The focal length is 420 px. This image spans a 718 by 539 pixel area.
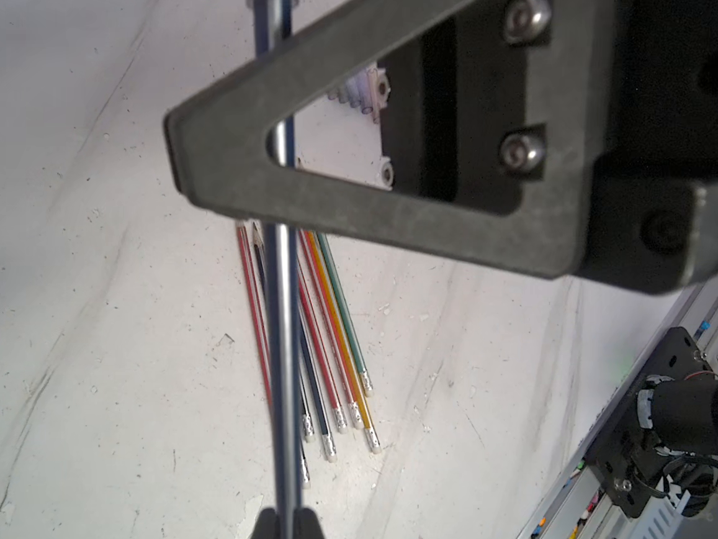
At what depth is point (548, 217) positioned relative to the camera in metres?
0.088

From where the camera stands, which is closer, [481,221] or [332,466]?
[481,221]

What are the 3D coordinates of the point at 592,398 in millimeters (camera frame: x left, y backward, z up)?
(-222, -441, -120)

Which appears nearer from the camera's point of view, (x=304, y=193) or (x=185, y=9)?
(x=304, y=193)

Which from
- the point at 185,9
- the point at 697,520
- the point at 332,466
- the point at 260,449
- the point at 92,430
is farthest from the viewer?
the point at 697,520

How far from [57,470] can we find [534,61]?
0.973 ft

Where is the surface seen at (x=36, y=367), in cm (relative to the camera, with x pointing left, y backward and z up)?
(20.1, -23.1, -5.7)

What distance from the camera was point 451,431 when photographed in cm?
35.9

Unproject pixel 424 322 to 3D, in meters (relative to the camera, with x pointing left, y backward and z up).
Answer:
(-0.053, -0.371, -0.044)

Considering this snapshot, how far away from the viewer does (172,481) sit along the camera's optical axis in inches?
9.92

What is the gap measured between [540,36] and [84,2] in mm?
355

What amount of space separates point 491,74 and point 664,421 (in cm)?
46.1

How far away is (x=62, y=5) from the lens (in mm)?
289

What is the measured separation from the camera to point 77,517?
22.3cm

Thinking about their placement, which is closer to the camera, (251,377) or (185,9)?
(251,377)

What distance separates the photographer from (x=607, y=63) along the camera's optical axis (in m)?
0.085

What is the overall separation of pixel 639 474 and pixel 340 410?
0.310m

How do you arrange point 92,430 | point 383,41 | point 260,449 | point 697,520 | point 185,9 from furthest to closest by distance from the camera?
1. point 697,520
2. point 185,9
3. point 260,449
4. point 92,430
5. point 383,41

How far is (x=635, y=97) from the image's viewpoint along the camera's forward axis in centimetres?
8.9

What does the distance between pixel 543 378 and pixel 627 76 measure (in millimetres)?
373

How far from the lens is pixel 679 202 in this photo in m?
0.079

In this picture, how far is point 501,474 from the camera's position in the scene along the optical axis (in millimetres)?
372

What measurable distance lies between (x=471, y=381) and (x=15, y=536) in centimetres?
34.5
